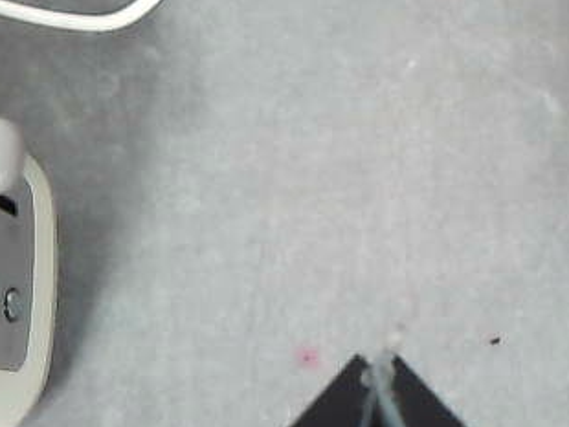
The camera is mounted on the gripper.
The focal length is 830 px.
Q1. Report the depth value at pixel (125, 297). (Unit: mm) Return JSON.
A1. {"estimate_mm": 412}

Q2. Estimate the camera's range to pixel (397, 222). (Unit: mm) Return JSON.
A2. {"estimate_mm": 402}

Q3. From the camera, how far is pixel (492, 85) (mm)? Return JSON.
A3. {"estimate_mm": 411}

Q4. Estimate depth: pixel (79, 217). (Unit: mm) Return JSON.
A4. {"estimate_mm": 426}

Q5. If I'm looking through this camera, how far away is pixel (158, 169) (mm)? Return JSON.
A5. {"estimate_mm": 426}

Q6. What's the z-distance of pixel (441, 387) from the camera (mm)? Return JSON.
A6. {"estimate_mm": 380}

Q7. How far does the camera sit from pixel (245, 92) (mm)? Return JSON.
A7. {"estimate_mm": 430}

